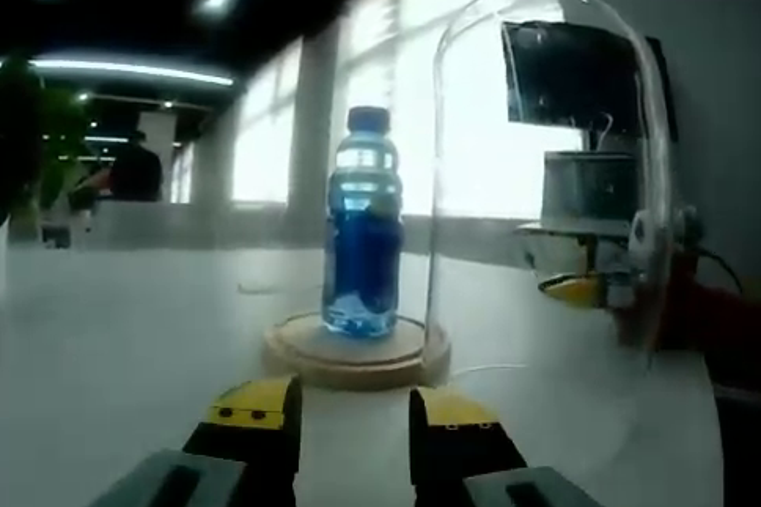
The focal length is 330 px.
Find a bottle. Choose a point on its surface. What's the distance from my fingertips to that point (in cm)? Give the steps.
Where the fingertips would meet: pixel (363, 371), depth: about 12.4 cm
Bottle: pixel (363, 191), depth: about 27.8 cm
Forward = object depth - fingertip depth = 27.8 - 12.4 = 15.4 cm
Right of the fingertips: about -0.2 cm
Down from the fingertips: about -9.4 cm
Distance = sqrt(forward^2 + right^2 + down^2) = sqrt(15.4^2 + (-0.2)^2 + (-9.4)^2) = 18.0 cm
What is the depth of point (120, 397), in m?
0.162
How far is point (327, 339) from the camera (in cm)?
29.2
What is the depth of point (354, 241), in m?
0.286
